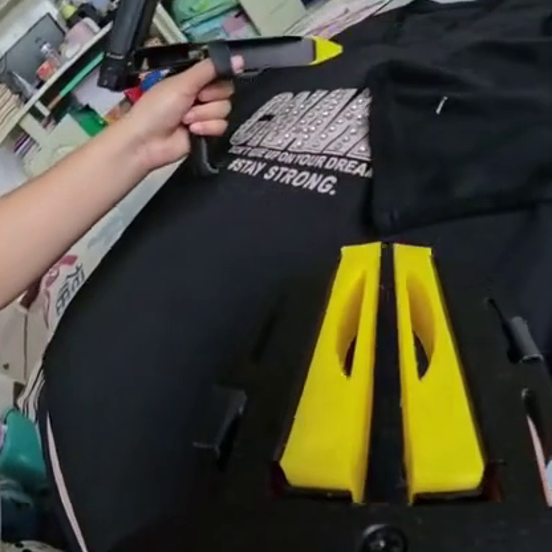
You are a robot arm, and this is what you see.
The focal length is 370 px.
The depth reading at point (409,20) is 0.710 m.
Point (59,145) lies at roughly 3.616 m from the camera.
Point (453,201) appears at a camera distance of 0.352 m.
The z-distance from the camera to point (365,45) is 0.751 m.
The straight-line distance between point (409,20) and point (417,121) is 0.479 m.
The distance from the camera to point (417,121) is 0.450 m.
